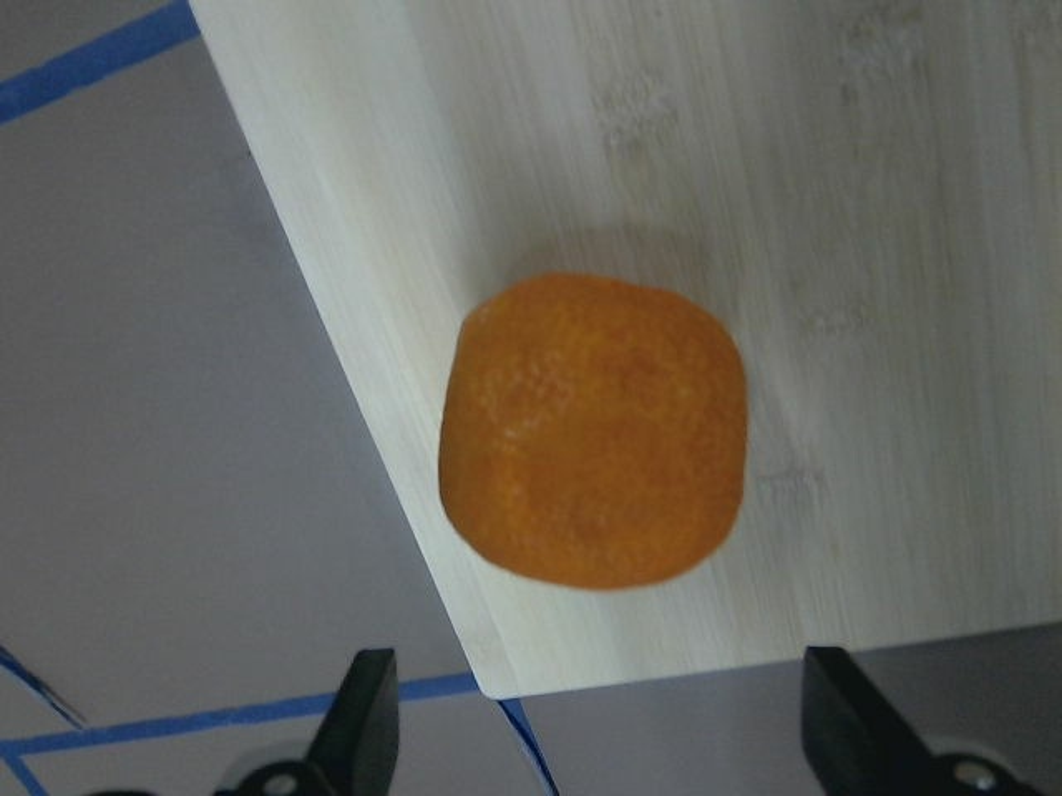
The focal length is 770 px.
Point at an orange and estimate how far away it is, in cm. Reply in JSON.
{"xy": [593, 435], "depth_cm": 15.0}
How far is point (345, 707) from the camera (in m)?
0.13
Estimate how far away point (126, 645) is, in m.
0.31
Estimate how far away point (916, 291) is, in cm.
20.0
